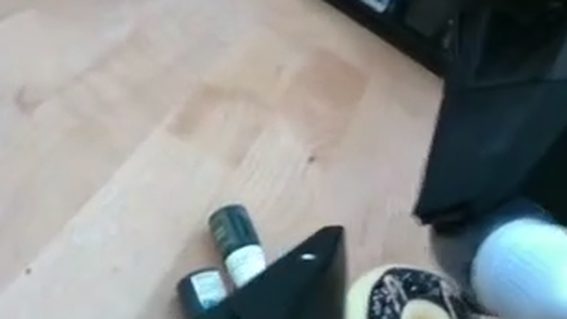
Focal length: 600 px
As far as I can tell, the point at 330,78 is 0.439m from the camera.
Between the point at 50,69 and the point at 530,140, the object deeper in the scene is the point at 50,69.
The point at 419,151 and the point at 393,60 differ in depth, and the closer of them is the point at 419,151.
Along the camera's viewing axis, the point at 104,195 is 0.293m out.
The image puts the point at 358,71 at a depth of 0.462m.
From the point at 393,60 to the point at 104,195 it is 0.285m.
